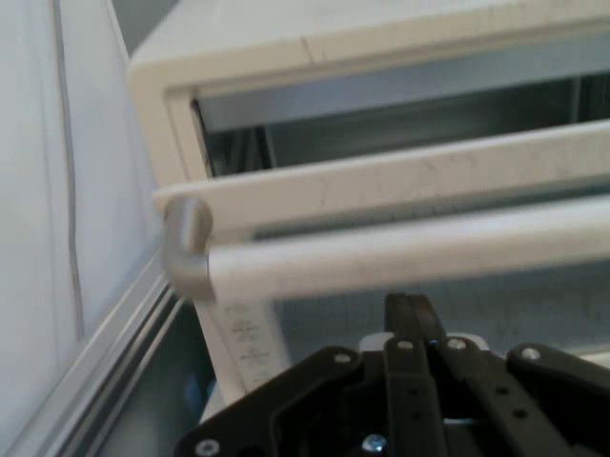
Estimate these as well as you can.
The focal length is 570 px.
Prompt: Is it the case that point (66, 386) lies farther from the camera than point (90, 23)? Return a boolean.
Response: false

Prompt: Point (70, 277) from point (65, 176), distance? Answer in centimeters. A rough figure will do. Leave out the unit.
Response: 12

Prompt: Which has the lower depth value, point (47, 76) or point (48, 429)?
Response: point (48, 429)

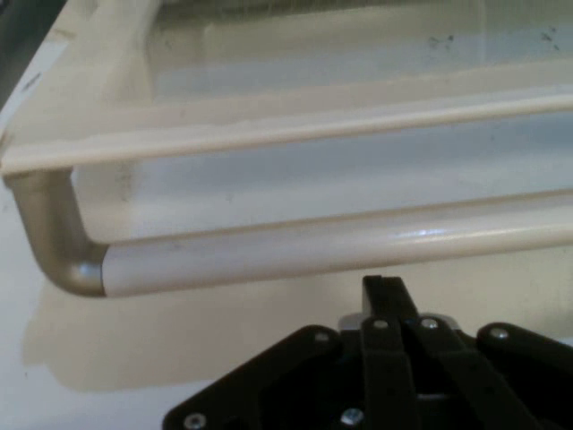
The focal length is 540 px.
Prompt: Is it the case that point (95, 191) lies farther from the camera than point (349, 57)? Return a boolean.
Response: false

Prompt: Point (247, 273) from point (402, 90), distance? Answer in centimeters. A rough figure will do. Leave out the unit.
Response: 8

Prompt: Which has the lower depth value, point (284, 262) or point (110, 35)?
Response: point (284, 262)

